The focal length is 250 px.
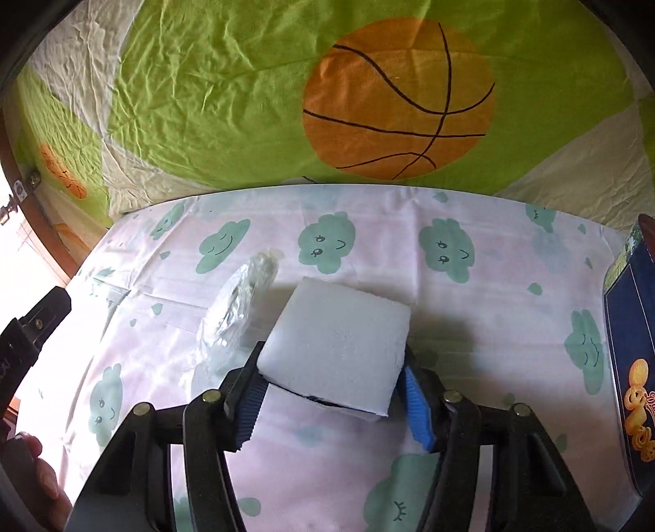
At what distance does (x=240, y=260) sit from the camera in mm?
193

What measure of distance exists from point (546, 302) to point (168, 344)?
0.268 m

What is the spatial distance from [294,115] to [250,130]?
0.042m

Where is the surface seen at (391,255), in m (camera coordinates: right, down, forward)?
(0.043, -0.018, 0.173)

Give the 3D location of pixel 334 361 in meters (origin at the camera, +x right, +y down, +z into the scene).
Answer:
(0.002, 0.032, 0.098)

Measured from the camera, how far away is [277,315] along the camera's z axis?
0.153 m

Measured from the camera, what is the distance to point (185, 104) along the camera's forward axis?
0.149 metres

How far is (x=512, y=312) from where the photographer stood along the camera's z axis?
0.129 metres

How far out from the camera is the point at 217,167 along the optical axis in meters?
0.219

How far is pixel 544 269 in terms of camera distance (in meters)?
0.144

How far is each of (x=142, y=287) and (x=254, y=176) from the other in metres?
0.156

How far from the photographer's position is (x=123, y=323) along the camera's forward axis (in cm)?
16.2

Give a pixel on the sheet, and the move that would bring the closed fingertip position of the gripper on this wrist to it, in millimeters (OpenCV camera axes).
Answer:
(471, 311), offset (85, -18, 6)

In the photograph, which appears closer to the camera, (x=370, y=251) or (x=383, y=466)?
(x=383, y=466)

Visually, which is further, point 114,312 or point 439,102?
point 114,312

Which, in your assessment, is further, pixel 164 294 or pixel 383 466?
pixel 164 294

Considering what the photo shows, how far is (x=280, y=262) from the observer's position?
0.603 feet

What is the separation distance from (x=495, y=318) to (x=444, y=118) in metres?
0.147
